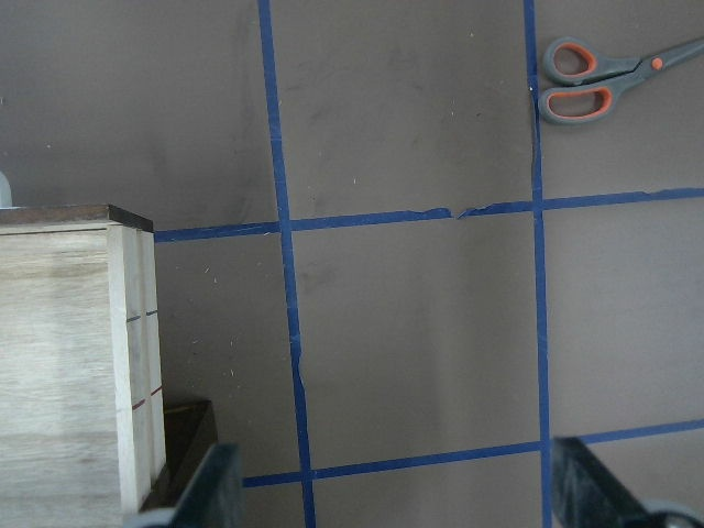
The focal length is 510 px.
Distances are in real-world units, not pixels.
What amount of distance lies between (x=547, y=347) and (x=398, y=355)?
0.488 feet

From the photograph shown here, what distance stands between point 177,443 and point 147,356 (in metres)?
0.101

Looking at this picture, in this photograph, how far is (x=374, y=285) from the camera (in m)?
0.479

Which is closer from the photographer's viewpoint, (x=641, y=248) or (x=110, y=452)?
(x=110, y=452)

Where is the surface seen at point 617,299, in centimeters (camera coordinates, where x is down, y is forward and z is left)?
(3.4, 50.6, -26.2)

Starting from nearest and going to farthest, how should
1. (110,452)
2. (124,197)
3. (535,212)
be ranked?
(110,452), (124,197), (535,212)

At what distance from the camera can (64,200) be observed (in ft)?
1.455

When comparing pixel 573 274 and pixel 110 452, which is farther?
pixel 573 274

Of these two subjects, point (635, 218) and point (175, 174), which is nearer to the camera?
point (175, 174)

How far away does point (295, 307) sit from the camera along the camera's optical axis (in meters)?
0.474

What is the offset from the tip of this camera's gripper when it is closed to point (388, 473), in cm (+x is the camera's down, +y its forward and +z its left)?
(14.7, 34.2, -2.3)

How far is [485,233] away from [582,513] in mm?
377

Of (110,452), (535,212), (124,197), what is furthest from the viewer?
(535,212)

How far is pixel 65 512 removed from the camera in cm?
34.2

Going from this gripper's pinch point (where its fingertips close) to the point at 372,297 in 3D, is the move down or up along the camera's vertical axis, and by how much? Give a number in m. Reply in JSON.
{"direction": "up", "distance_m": 0.028}

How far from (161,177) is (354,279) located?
7.68 inches

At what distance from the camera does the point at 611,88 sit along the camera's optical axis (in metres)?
0.476

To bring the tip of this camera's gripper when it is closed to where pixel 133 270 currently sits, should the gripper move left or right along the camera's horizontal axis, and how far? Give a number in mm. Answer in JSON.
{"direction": "left", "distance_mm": 148}

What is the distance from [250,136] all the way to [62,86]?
6.38 inches

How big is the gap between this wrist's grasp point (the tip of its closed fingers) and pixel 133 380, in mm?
204

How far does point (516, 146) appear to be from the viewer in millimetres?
477

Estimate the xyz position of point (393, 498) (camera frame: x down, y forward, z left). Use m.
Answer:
(0.231, 0.505, -0.040)

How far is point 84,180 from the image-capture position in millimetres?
443

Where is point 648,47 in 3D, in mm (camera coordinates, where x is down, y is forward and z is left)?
(-206, 479, -279)

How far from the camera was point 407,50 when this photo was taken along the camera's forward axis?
45.7cm

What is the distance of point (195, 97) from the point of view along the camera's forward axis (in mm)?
443

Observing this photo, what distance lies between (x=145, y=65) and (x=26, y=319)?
0.763 feet
